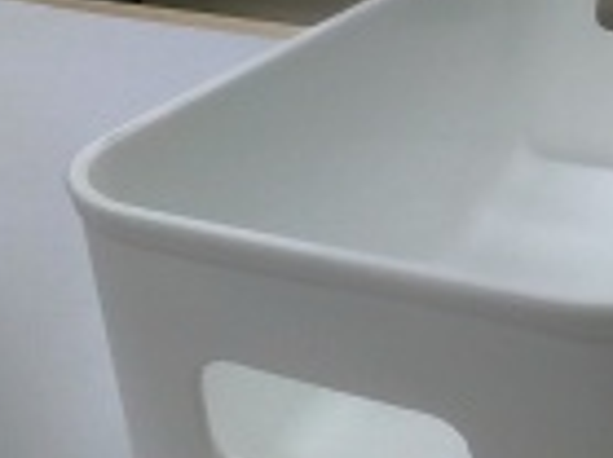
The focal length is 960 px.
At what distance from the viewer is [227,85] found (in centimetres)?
18.1

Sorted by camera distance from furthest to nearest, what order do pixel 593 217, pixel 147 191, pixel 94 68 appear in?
pixel 94 68 → pixel 593 217 → pixel 147 191

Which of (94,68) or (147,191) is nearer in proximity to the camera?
(147,191)

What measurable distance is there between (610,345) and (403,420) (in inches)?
5.57

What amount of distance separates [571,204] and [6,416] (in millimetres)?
207

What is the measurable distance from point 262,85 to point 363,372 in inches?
3.31

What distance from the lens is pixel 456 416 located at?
0.121 meters

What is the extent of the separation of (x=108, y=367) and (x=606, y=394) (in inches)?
7.19

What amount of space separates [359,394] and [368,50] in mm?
127

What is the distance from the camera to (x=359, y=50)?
0.230 metres

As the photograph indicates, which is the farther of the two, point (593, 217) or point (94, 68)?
point (94, 68)

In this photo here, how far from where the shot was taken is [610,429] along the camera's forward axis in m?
0.114

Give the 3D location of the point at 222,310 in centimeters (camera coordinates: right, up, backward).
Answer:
(-1.1, -1.1, -13.1)

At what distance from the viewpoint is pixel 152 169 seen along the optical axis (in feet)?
0.539

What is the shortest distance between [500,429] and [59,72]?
43.3cm

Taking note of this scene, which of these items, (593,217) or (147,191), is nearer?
(147,191)

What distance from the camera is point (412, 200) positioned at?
0.285 meters

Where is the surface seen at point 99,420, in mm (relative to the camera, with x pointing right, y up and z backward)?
(-53, -49, -249)

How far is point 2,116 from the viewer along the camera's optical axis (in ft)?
1.470

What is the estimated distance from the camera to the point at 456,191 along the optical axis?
1.059 ft

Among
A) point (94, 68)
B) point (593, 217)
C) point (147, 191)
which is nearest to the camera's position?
point (147, 191)

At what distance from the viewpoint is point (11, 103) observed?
46.4 cm

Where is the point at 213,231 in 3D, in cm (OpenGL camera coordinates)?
(-1.2, 0.0, -12.6)
